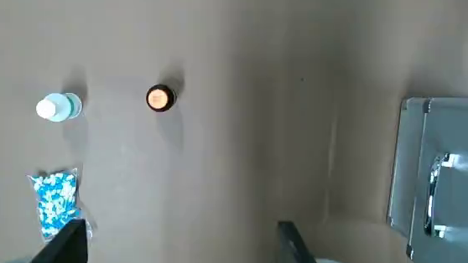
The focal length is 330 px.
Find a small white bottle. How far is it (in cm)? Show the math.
Location: (59, 107)
Opposite edges: (59, 93), (59, 121)
Size in the image = 121 - 93 = 28 px
Real size ≈ 4.6 cm
Distance from the camera = focal length × real size / size in the image = 330 × 4.6 / 28 = 54.2 cm
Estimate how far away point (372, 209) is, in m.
0.62
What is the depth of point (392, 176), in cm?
61.6
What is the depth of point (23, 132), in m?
0.59
